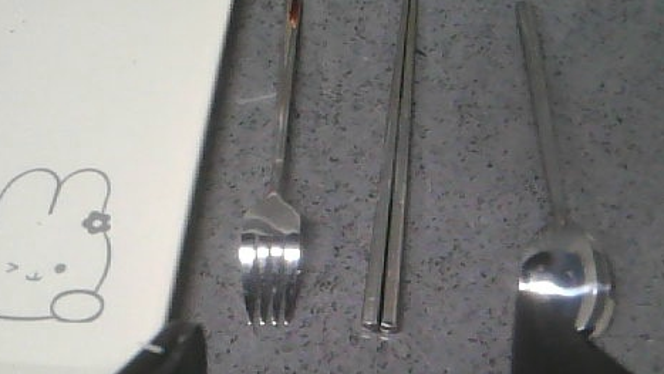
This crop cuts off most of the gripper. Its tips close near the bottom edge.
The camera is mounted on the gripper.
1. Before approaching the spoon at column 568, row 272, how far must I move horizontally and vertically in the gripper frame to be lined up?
right: 8.3 centimetres and down: 6.3 centimetres
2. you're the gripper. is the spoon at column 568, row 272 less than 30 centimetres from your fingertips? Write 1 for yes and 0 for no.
1
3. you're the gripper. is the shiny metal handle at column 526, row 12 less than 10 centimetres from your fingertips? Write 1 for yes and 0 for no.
0
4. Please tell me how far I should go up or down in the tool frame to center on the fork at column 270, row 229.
down: 5.2 centimetres
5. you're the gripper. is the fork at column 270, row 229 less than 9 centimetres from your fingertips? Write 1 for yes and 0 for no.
0
